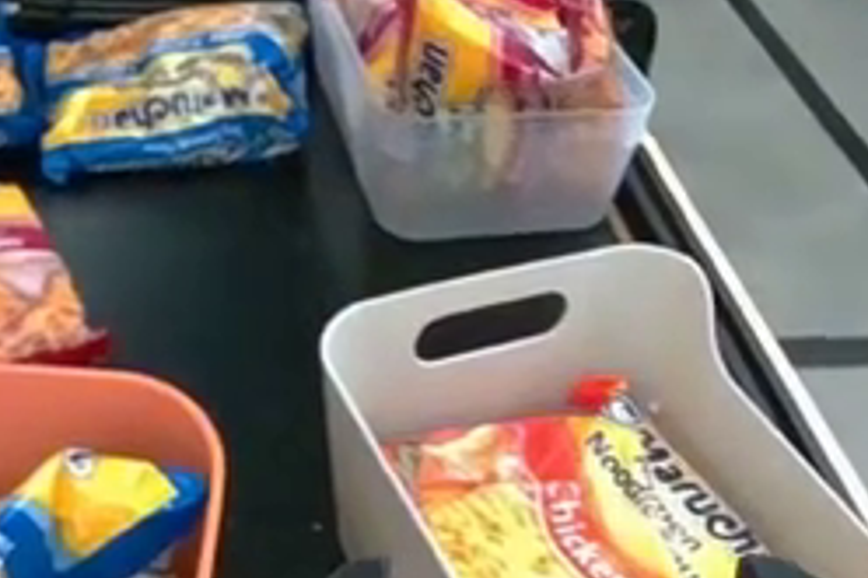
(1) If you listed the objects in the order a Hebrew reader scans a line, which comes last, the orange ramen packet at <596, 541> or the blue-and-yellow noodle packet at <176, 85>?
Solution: the blue-and-yellow noodle packet
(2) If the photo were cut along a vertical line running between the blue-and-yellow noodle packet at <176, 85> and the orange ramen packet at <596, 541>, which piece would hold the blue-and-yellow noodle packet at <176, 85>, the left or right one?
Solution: left
